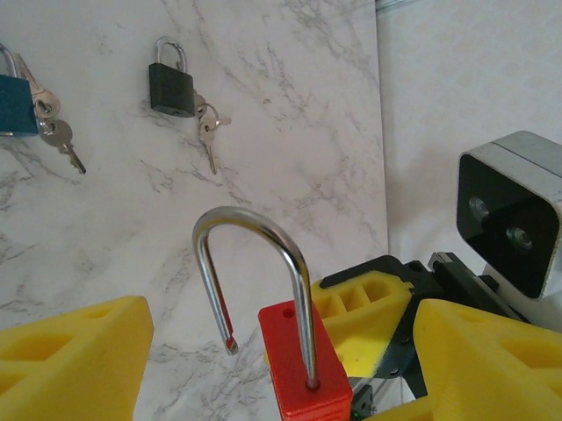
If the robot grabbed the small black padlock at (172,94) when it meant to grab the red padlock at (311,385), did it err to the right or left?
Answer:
Left.
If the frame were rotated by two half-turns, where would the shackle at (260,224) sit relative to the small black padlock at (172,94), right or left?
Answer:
Right.
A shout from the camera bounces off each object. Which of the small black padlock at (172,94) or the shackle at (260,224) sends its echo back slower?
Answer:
The small black padlock.
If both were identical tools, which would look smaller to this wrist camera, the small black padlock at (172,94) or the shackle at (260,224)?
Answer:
The small black padlock.
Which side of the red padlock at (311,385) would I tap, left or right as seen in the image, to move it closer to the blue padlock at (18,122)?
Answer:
Right.
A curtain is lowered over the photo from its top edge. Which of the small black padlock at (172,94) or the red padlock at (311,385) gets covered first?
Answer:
The small black padlock.
